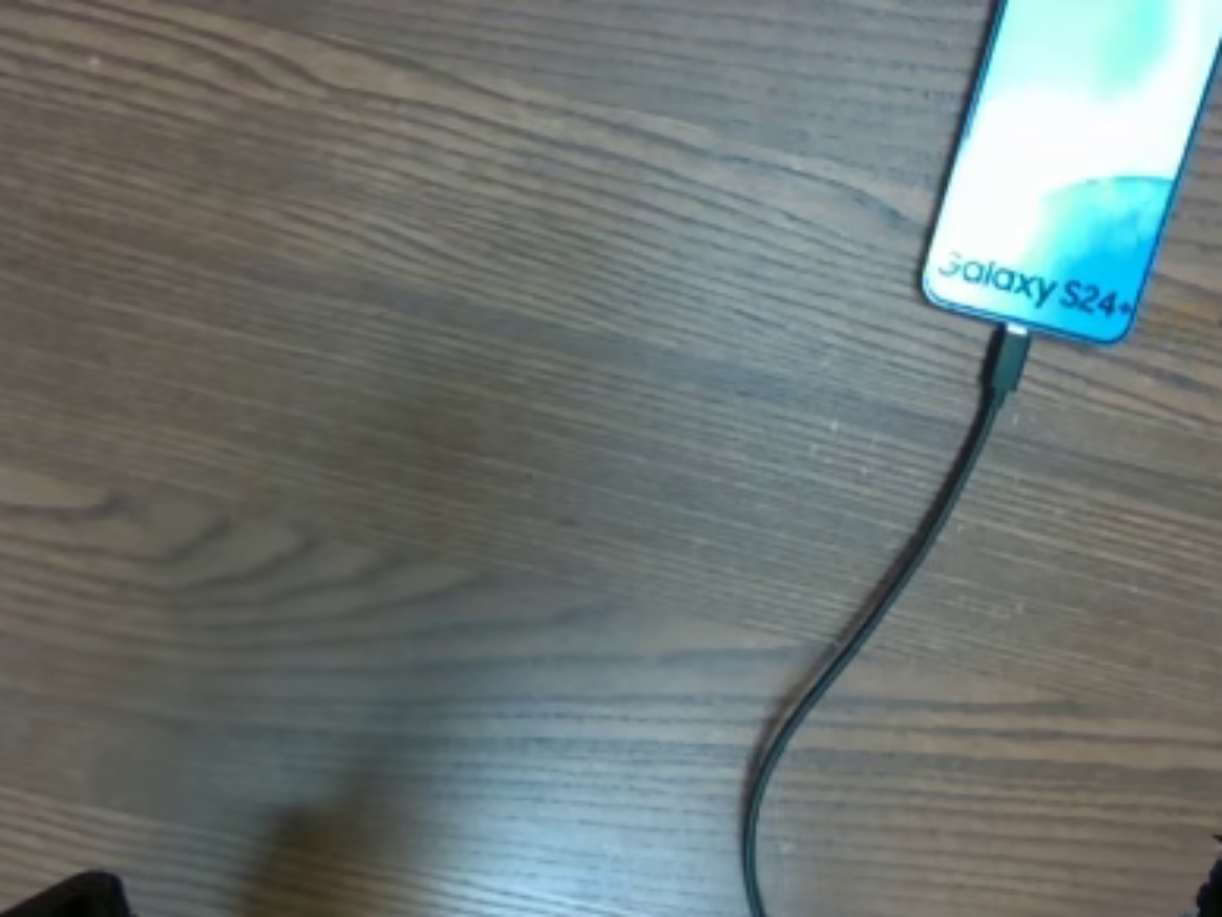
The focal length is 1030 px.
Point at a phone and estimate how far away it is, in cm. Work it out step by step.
Pixel: (1097, 64)
Edges: (968, 120), (1181, 180)
Span in pixels = sqrt((1181 - 968)^2 + (180 - 120)^2) = 221 px
True span: about 7.5 cm
Distance from the camera = focal length * true span / span in pixels = 1030 * 7.5 / 221 = 35.0 cm
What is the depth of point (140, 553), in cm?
36.5
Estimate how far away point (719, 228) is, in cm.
34.6
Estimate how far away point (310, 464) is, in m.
0.360
